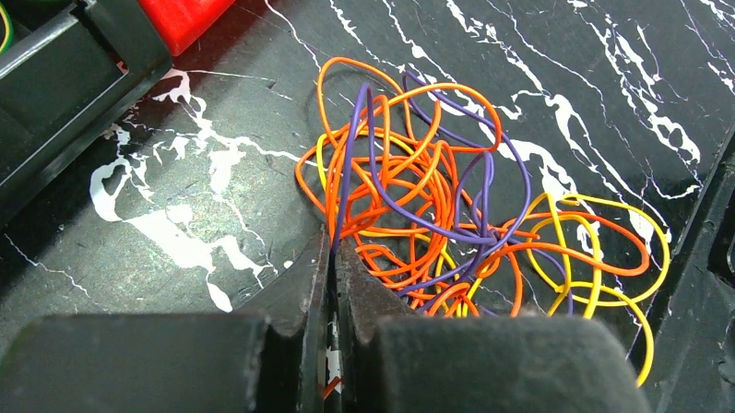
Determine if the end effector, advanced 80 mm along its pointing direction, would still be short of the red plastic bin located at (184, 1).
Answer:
no
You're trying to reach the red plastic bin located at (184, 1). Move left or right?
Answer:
left
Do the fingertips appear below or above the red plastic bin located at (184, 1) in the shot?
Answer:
below
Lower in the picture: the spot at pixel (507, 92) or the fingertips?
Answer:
the fingertips
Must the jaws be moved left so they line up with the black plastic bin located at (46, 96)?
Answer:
yes
